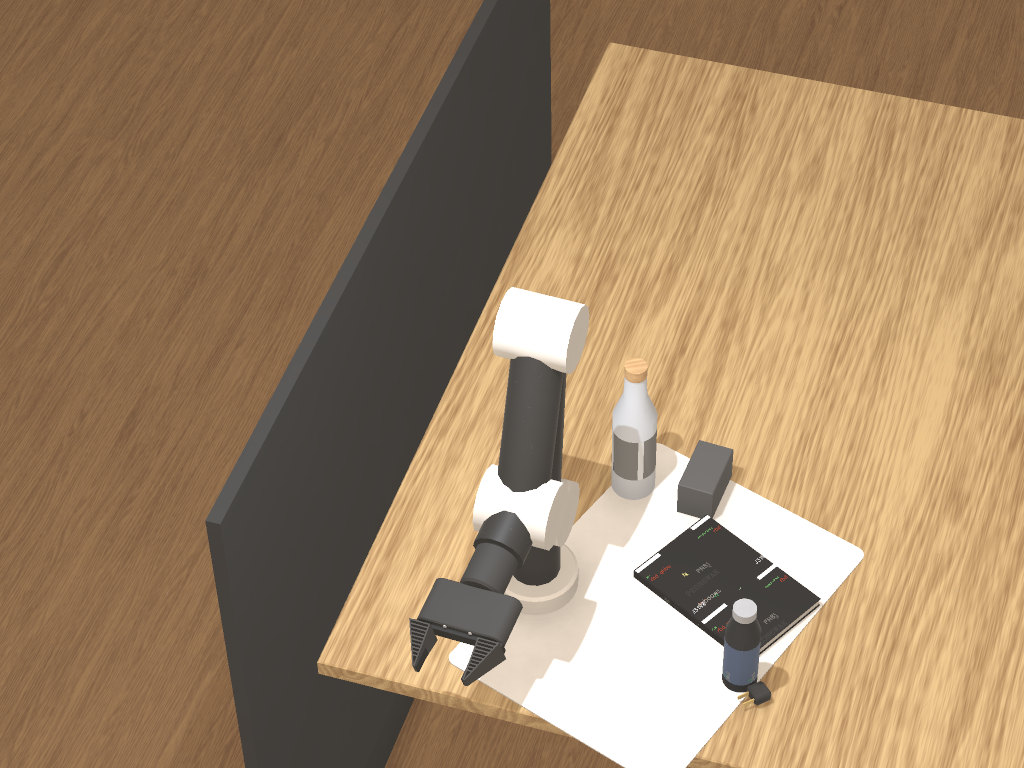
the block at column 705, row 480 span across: 6 cm
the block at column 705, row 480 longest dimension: 10 cm
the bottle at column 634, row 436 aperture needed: 6 cm
